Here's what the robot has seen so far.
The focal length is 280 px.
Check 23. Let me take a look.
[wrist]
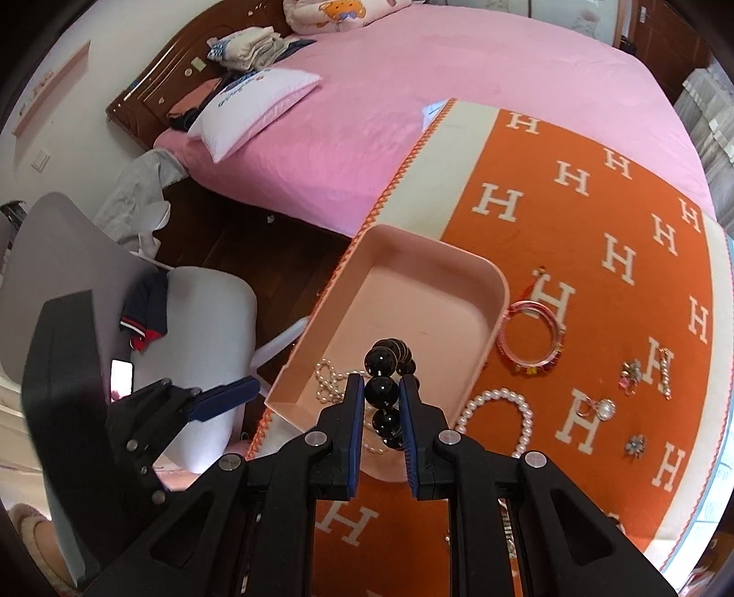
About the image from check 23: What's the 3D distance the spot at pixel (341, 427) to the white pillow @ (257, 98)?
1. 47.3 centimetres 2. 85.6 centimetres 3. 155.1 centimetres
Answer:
2. 85.6 centimetres
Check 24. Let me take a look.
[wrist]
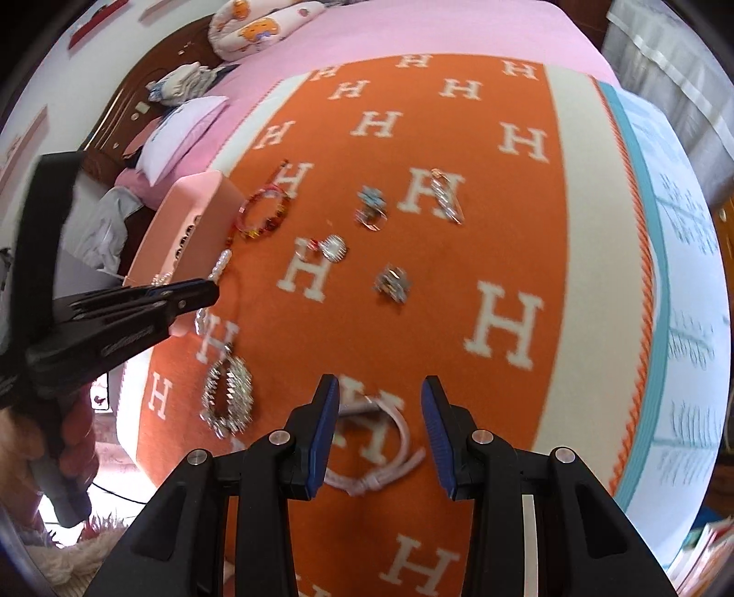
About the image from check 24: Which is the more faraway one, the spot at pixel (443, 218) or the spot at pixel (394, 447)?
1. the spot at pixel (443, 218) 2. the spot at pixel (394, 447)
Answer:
1. the spot at pixel (443, 218)
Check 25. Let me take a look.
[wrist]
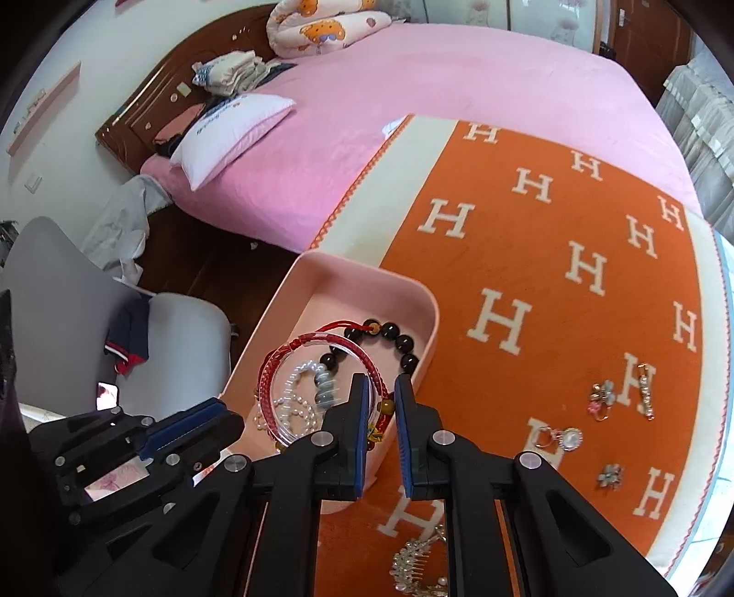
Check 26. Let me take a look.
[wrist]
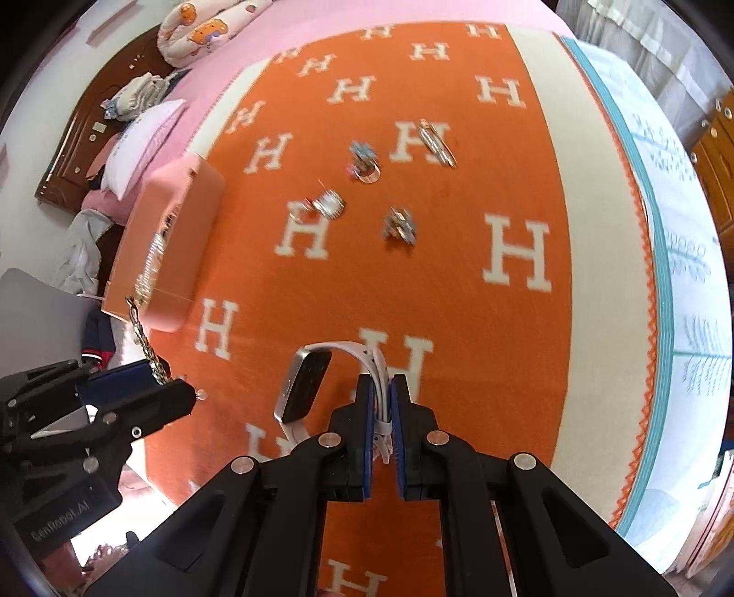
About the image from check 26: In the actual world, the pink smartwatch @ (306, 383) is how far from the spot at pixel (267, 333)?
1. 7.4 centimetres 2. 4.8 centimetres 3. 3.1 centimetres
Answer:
1. 7.4 centimetres
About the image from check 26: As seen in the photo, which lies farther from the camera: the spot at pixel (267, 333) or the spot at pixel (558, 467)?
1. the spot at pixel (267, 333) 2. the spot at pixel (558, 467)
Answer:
1. the spot at pixel (267, 333)
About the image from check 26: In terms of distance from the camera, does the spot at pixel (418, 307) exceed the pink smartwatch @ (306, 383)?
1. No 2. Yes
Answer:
2. Yes
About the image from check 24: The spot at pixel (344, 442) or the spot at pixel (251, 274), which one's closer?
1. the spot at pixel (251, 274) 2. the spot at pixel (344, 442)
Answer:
2. the spot at pixel (344, 442)
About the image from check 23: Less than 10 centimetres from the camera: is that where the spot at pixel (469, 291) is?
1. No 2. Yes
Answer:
1. No
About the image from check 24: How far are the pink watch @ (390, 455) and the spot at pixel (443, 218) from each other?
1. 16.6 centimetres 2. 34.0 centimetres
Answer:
1. 16.6 centimetres
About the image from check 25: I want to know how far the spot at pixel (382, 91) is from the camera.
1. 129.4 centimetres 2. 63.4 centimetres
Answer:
2. 63.4 centimetres
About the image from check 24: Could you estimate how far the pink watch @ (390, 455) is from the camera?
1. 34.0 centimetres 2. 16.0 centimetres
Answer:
2. 16.0 centimetres
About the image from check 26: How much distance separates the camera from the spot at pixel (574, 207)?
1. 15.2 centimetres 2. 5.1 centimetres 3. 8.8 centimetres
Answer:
1. 15.2 centimetres
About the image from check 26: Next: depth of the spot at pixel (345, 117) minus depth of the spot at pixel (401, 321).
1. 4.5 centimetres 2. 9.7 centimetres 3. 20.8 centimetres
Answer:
1. 4.5 centimetres
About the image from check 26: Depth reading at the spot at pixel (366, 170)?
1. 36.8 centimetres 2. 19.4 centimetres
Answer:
2. 19.4 centimetres
